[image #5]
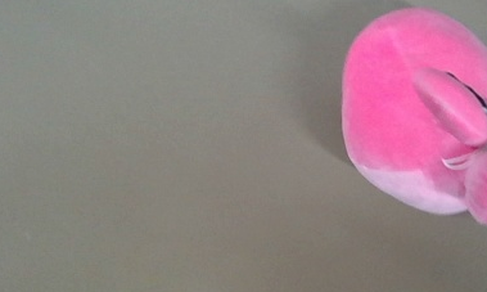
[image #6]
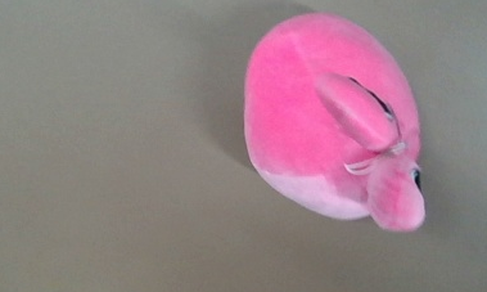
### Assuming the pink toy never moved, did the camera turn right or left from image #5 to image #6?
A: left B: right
B

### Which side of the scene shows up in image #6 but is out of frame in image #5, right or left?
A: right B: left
A

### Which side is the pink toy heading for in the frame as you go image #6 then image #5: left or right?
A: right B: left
A

